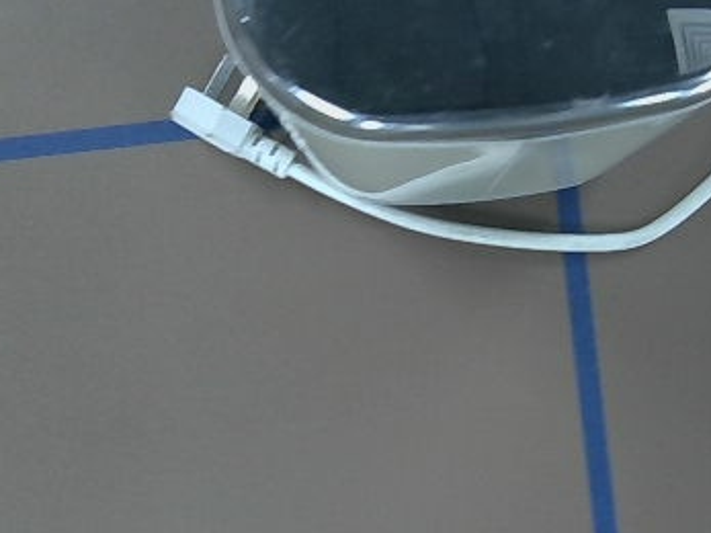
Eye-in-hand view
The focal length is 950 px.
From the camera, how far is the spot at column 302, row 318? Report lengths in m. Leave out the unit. 0.417
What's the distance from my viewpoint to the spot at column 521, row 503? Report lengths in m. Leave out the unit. 0.408
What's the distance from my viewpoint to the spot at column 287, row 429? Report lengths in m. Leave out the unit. 0.415
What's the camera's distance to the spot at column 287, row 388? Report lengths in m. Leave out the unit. 0.416
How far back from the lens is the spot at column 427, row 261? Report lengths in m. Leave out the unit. 0.415
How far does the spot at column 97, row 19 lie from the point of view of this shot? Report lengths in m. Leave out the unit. 0.427
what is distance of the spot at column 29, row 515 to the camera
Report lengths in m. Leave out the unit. 0.420
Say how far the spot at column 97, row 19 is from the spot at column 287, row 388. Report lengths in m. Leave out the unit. 0.184
